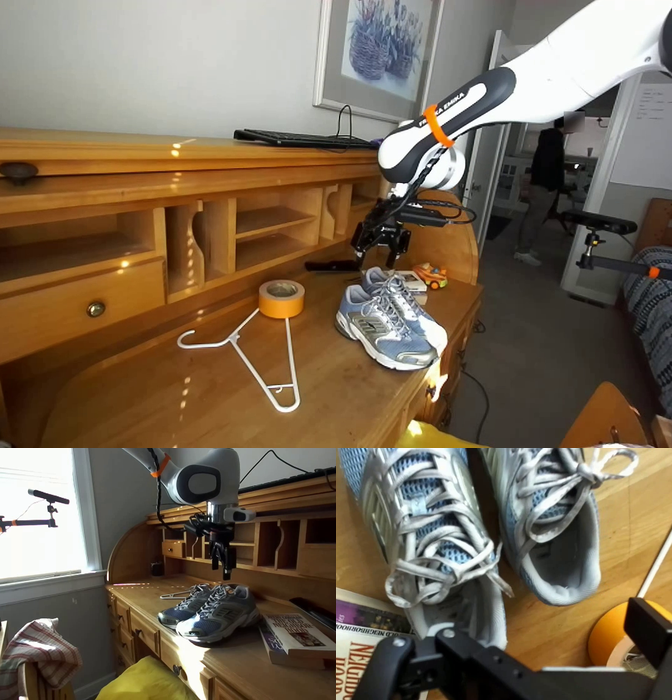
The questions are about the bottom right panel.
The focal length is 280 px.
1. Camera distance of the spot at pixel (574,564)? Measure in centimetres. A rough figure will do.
It's about 26 centimetres away.
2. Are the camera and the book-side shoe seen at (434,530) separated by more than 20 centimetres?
nope
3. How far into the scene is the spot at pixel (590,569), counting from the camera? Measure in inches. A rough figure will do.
Depth: 9 inches.
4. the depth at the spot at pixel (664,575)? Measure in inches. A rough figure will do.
It's about 14 inches away.
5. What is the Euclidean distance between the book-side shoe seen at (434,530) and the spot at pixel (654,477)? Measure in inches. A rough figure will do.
It's about 10 inches.
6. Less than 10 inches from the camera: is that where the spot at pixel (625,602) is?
nope
